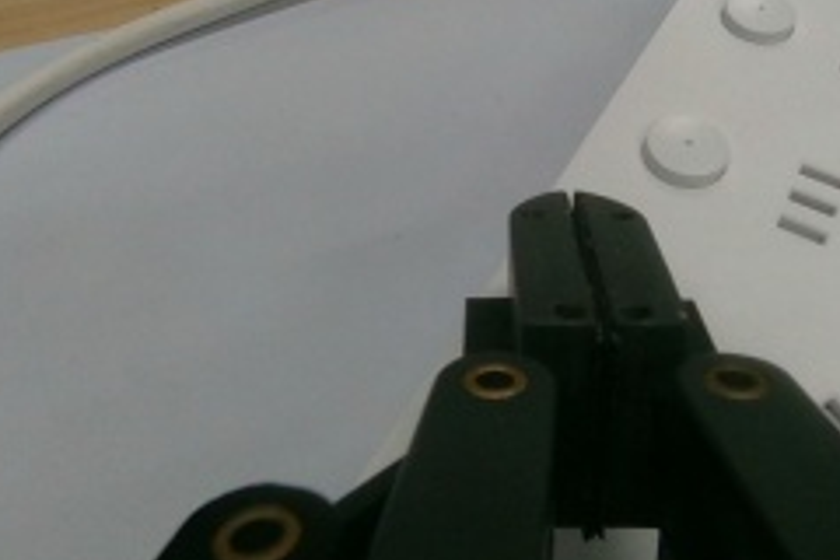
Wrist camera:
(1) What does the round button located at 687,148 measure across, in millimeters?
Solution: Around 14 millimeters, I'd say.
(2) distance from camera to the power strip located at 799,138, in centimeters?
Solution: 13.3 centimeters.
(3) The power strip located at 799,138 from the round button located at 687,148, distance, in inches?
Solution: Roughly 0.9 inches.
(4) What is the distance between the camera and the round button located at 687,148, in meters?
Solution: The camera is 0.128 meters from the round button located at 687,148.
